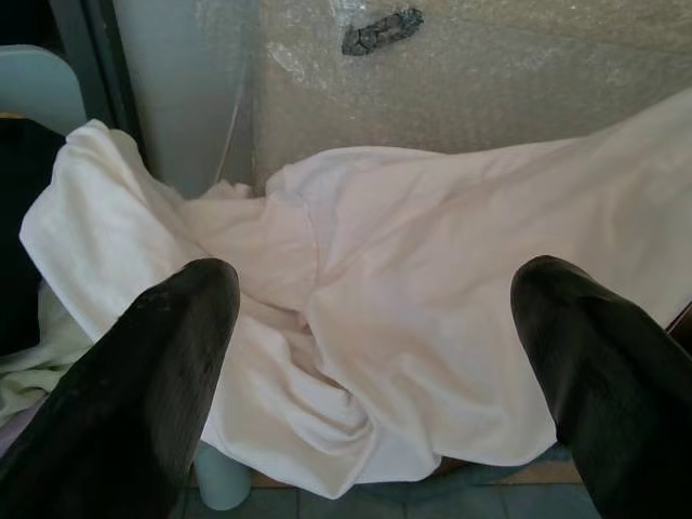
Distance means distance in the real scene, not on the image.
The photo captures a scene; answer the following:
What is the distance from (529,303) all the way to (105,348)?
80 mm

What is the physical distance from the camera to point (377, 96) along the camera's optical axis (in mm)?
324

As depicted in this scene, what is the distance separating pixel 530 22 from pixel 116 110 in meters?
0.798

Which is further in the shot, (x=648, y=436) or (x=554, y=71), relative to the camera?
(x=554, y=71)

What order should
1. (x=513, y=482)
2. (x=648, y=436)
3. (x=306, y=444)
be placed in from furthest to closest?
(x=513, y=482) > (x=306, y=444) > (x=648, y=436)

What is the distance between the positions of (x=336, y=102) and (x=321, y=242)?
106 millimetres

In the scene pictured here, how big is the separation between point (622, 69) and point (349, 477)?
1.049ft

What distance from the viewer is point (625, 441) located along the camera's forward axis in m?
0.065

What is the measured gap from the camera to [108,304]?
253 mm

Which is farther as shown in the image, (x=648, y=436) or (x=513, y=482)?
(x=513, y=482)

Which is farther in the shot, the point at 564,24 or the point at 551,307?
the point at 564,24

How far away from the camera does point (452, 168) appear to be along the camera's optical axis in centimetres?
29.9

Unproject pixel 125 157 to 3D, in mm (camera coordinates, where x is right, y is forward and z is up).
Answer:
(-141, 274, 64)

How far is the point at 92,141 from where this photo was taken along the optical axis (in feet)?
0.881

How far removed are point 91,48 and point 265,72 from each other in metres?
0.608

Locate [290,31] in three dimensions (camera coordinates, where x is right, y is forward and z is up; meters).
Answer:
(-0.042, 0.307, 0.160)

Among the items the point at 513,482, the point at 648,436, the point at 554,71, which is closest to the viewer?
the point at 648,436

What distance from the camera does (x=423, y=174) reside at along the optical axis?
29.9cm

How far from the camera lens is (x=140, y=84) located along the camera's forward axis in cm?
84.6

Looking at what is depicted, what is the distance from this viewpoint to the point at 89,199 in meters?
0.261

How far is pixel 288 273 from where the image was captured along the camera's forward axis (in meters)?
0.330

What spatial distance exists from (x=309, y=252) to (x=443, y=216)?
110 mm

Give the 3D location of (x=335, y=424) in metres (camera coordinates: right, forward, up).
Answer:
(-0.008, 0.250, -0.096)
